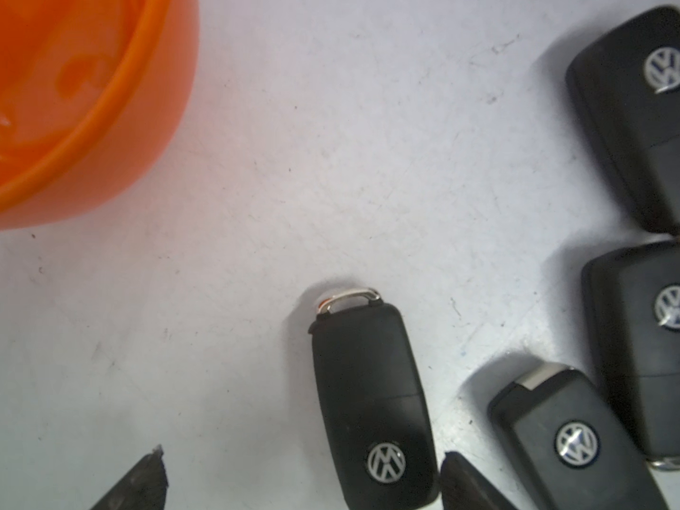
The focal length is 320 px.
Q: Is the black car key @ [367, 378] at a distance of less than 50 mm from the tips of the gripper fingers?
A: yes
